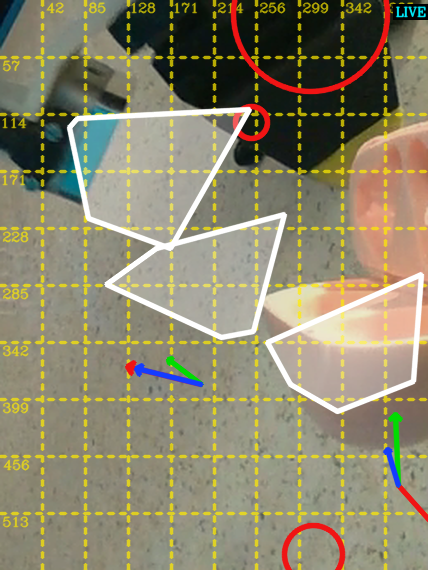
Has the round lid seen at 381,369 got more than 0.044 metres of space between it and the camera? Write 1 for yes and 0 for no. 1
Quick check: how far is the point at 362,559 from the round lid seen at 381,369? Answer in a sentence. In the real scene, the point at 362,559 and the round lid seen at 381,369 are separated by 0.22 metres, point to point.
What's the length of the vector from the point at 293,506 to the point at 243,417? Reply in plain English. Straight-line distance, the point at 293,506 to the point at 243,417: 0.05 metres.
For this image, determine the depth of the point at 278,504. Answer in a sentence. Seen from the camera, the point at 278,504 lies at a depth of 0.30 metres.
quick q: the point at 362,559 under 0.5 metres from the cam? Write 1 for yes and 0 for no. 1
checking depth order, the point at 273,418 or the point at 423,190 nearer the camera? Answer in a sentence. Of the point at 273,418 and the point at 423,190, the shallower in depth is the point at 423,190.
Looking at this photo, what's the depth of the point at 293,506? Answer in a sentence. Measured from the camera, the point at 293,506 is 0.29 metres away.
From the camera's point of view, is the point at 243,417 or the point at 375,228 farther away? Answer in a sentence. Comparing the point at 243,417 and the point at 375,228, the more distant object is the point at 243,417.
